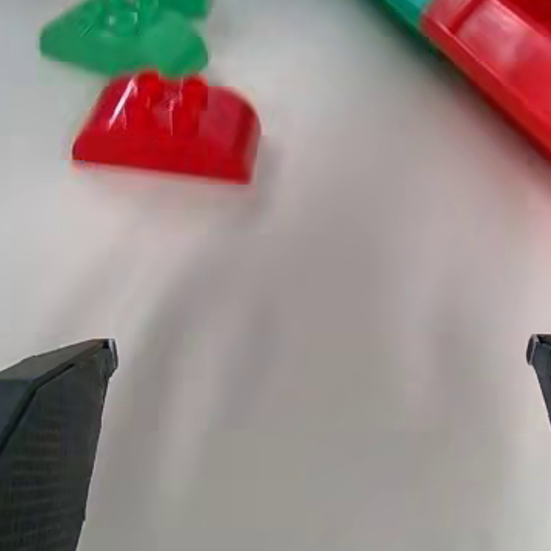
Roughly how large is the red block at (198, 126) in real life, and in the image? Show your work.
True span ≈ 5.8 cm
Edge pixels: (91, 112), (257, 135)
Span in the image = √((257 − 91)² + (135 − 112)²) = 168 px
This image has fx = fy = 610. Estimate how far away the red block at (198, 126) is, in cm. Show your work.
Depth = focal length × true span / span in the image = 610 × 5.8 / 168 = 21.1 cm
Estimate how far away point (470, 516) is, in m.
0.143
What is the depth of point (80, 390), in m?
0.087
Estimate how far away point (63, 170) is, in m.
0.218
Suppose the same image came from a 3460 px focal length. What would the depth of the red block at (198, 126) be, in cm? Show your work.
Depth = focal length × true span / span in the image = 3460 × 5.8 / 168 = 119.5 cm
